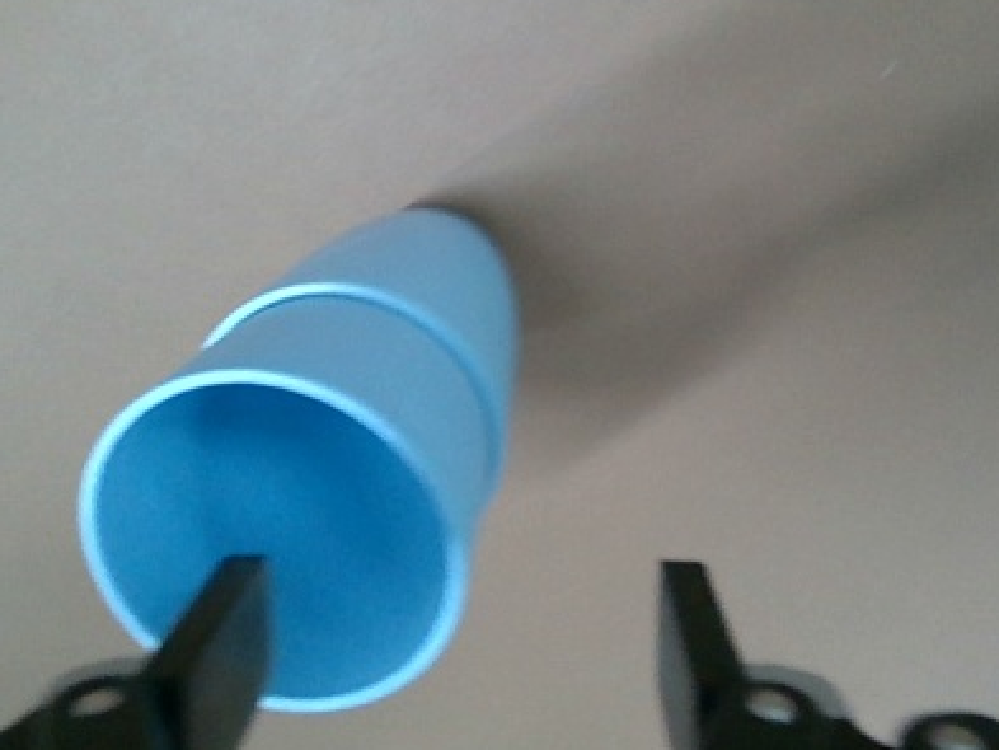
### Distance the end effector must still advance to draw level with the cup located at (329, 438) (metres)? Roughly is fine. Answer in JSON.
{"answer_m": 0.09}

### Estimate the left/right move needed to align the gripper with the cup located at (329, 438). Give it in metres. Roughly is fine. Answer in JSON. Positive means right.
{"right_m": -0.04}

